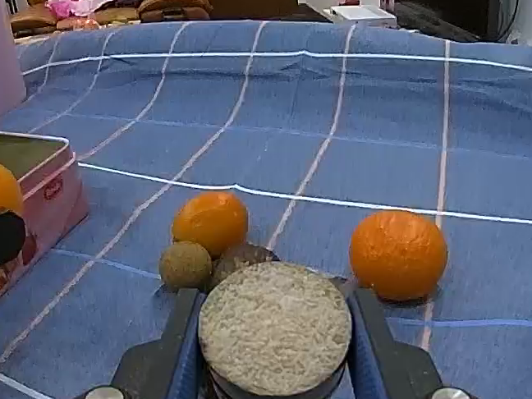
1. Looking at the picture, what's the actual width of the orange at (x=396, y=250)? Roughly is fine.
~45 mm
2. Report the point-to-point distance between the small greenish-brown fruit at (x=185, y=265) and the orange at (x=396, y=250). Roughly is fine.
~98 mm
